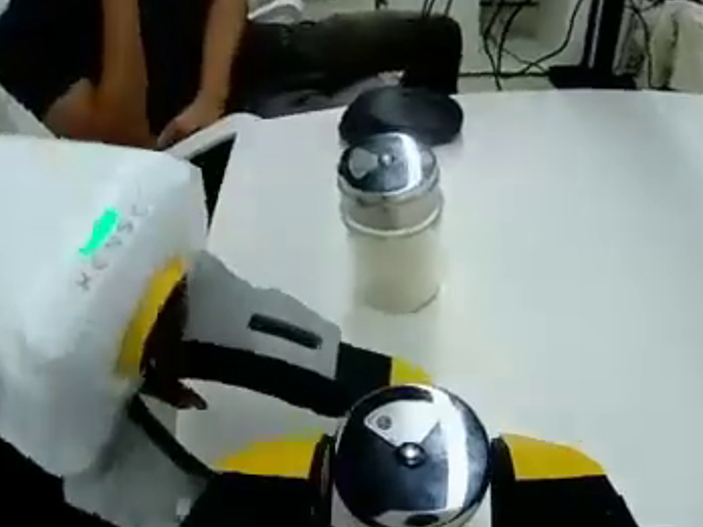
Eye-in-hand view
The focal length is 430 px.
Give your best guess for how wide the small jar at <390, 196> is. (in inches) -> 1.6
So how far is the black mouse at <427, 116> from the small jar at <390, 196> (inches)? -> 7.1
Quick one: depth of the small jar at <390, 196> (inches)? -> 6.6
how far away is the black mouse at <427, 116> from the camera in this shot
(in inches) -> 12.8
